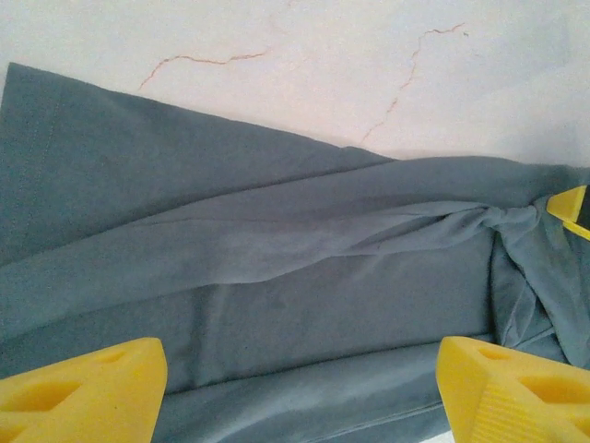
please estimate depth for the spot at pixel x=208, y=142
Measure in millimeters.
It's 237 mm away.

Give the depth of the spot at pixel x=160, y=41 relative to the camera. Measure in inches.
It's 8.9 in away.

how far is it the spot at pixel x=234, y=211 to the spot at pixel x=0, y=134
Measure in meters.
Estimated: 0.131 m.

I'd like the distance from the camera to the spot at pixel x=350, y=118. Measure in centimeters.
Roughly 29.0 cm.

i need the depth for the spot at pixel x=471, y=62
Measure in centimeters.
I'd estimate 36.2 cm.

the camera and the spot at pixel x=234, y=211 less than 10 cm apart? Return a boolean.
False

